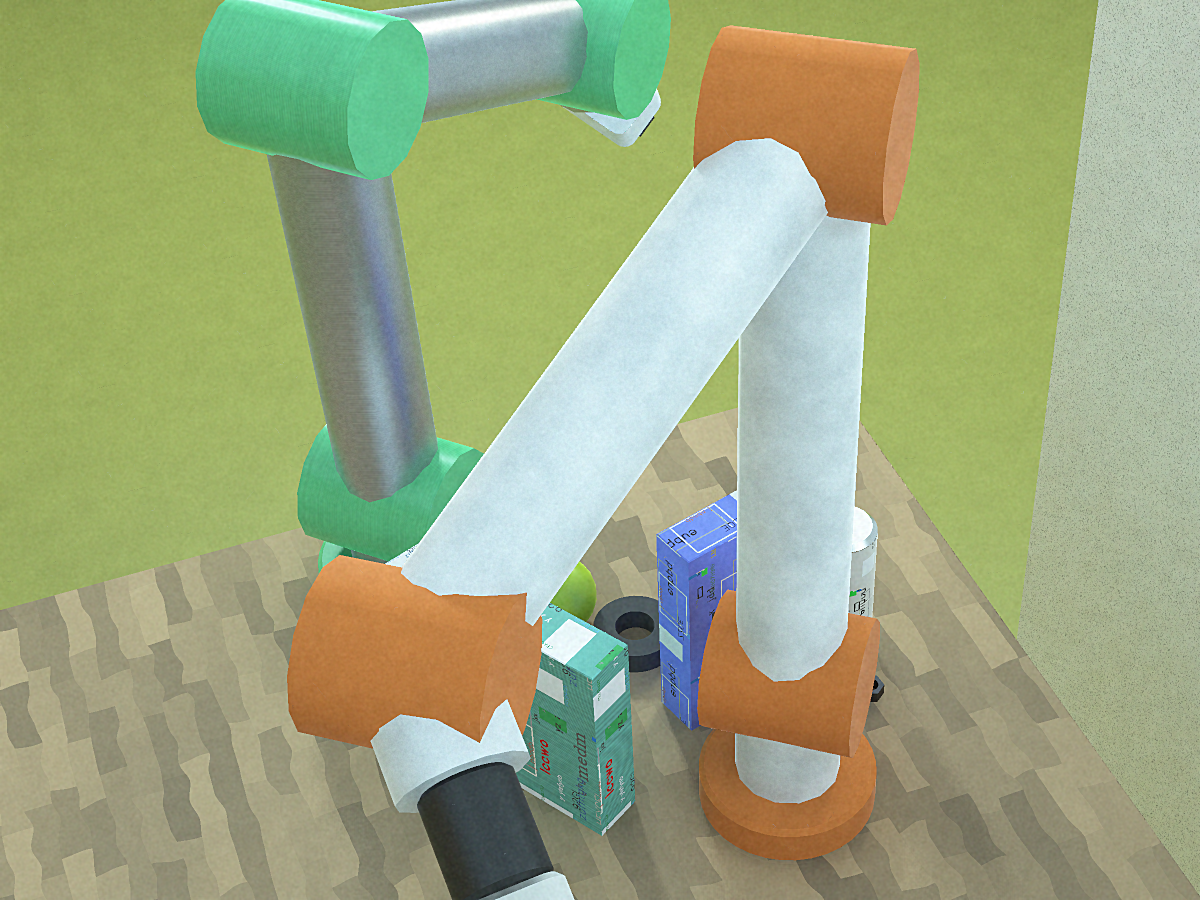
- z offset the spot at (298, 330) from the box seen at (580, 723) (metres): 1.88
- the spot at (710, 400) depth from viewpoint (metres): 3.23
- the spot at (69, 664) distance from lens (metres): 1.75
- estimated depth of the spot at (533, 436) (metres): 1.16
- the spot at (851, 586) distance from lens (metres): 1.65
